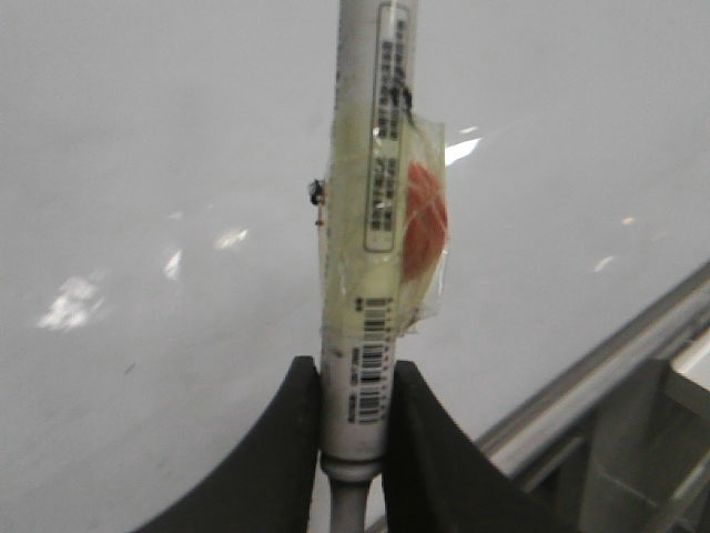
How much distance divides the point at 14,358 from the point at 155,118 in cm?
7.8

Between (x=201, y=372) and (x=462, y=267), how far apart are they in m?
0.106

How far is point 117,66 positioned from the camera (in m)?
0.165

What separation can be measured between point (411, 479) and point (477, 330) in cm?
13.9

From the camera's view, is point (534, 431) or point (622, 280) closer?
point (534, 431)

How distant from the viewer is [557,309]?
23.7 cm

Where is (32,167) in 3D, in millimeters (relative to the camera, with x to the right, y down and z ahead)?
(-89, -21, 152)

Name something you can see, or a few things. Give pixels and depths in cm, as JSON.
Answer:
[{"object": "slim white cylindrical marker pen", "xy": [362, 279], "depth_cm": 10.1}]

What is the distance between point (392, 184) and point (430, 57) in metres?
0.138

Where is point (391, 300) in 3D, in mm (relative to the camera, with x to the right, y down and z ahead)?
(7, 11, 103)

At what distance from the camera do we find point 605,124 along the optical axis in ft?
0.874

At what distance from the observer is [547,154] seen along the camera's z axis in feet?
0.806

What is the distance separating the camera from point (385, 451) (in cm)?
10.2

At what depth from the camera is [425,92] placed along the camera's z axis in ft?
0.715

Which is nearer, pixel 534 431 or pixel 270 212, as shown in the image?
pixel 270 212

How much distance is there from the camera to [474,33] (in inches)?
9.16

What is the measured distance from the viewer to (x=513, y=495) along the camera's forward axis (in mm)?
70
